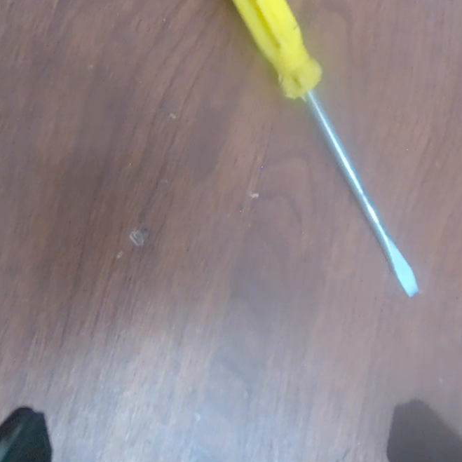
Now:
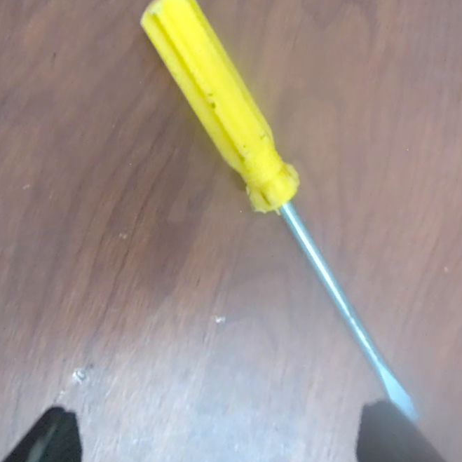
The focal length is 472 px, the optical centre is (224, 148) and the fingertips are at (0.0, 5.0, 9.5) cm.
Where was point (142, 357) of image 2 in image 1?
[189, 226]
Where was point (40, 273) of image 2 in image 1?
[101, 144]
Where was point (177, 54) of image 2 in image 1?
out of view
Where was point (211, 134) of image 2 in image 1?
[250, 26]
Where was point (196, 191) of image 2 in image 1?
[233, 82]
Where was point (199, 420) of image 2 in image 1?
[237, 284]
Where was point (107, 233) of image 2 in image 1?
[159, 113]
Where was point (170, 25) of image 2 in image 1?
out of view
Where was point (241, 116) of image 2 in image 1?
[278, 8]
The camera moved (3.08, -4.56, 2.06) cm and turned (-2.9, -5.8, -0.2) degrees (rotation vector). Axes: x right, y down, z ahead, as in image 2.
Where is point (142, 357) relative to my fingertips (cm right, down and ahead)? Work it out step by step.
Match in image 1: (189, 226)
Lens distortion: small
With the camera's turn undone = (189, 226) rotated by (2.9, 5.8, 0.2) degrees = (237, 201)
Disparity in y = 201 - 357 = -156 px
Pixels from centre = 201 - 148 = 53 px
Depth = (focal length * move down - pixels from centre * move ahead) / disparity = (472 * (-4.56) - 53 * 2.06) / (-156) = (-2152.32 - 109.18) / (-156) = -2261.5 / (-156) = 14.5 cm
Right of the camera ≈ -2.5 cm
Down from the camera ≈ 6.0 cm
From the fingertips = (right, down, depth) - fingertips = (-2.5, 6.0, 14.5) - (0.0, 5.0, 9.5) = (-2.5, 1.0, 5.0) cm
Between the fingers? no
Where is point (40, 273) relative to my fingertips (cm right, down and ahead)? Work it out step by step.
Match in image 1: (101, 144)
Lens distortion: small
With the camera's turn undone = (101, 144) rotated by (2.9, 5.8, 0.2) degrees = (151, 120)
Disparity in y = 120 - 273 = -153 px
Pixels from centre = 120 - 148 = -28 px
Depth = (focal length * move down - pixels from centre * move ahead) / disparity = (472 * (-4.56) - (-28) * 2.06) / (-153) = (-2152.32 - (-57.68)) / (-153) = -2094.64 / (-153) = 13.7 cm
Right of the camera ≈ -5.4 cm
Down from the camera ≈ 3.4 cm
From the fingertips = (right, down, depth) - fingertips = (-5.4, 3.4, 13.7) - (0.0, 5.0, 9.5) = (-5.4, -1.6, 4.2) cm
Between the fingers? no
